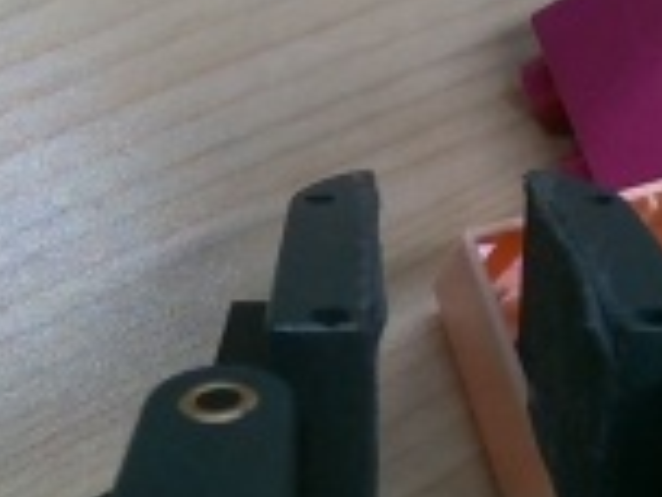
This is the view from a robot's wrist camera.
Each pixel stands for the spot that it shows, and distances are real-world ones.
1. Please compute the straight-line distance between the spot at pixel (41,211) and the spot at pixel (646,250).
82 millimeters.
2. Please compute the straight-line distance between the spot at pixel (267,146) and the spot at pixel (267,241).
14 millimeters.
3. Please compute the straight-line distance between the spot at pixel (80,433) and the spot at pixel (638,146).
79 millimeters.
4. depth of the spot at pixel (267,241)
130 millimeters.
